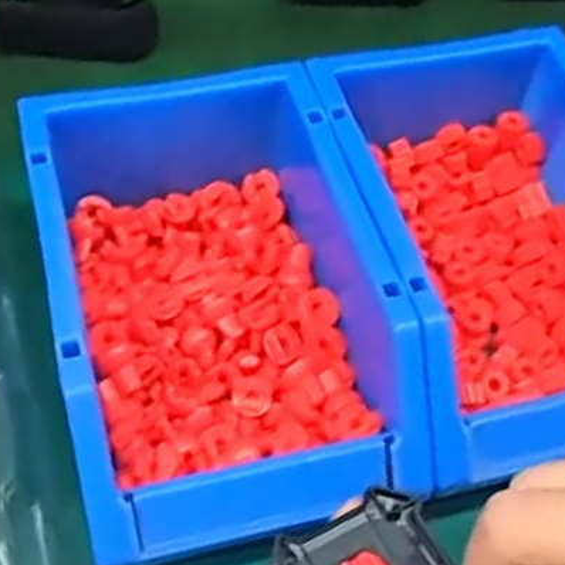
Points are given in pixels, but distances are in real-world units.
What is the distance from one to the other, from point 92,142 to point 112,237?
0.164 ft

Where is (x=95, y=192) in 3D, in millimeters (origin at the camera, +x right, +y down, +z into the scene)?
(-83, -40, 411)

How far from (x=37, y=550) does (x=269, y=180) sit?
19.1 cm

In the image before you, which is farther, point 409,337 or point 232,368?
point 232,368

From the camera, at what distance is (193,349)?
0.377 meters

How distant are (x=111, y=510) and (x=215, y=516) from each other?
0.036m

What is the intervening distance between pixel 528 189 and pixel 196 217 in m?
0.156

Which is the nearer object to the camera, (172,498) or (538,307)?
(172,498)

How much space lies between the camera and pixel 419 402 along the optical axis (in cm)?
32.6

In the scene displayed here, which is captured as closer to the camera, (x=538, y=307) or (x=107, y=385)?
(x=107, y=385)

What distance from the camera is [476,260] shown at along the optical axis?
16.43 inches

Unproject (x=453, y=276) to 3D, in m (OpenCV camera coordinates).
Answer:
(0.074, -0.003, 0.412)

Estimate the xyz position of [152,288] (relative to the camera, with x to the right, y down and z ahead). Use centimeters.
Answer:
(-5.5, 0.3, 39.4)

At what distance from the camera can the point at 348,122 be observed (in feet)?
1.239

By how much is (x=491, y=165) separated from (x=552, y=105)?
0.038m

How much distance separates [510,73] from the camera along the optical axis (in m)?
0.438

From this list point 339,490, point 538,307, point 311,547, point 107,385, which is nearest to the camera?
point 311,547

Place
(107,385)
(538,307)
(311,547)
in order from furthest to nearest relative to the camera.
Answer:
(538,307), (107,385), (311,547)

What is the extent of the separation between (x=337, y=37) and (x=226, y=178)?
19.3 centimetres

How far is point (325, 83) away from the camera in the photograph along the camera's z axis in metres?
0.390

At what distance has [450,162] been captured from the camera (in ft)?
1.457

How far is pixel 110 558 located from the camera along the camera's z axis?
0.307 m

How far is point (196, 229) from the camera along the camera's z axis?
16.55 inches
